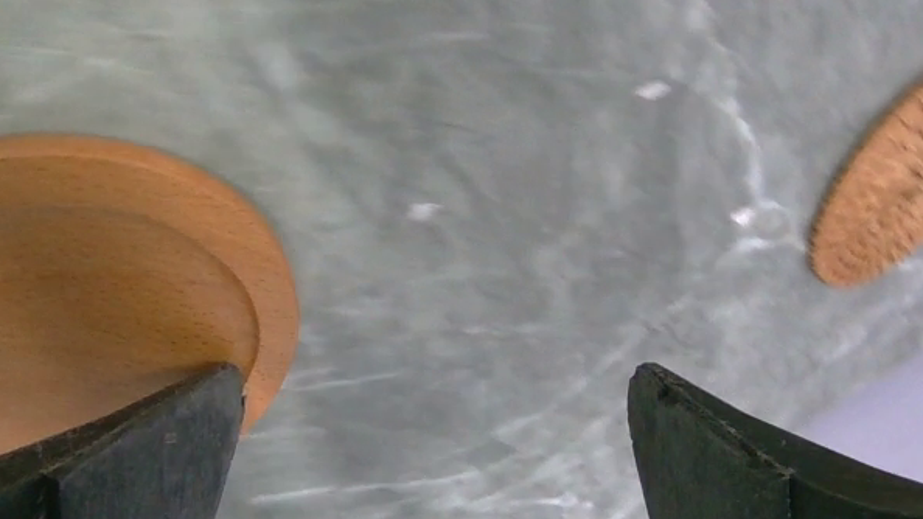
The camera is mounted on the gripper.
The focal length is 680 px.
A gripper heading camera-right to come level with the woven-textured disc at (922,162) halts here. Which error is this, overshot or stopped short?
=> stopped short
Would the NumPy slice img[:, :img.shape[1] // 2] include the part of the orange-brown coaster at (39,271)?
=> yes
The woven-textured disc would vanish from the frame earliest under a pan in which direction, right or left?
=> left
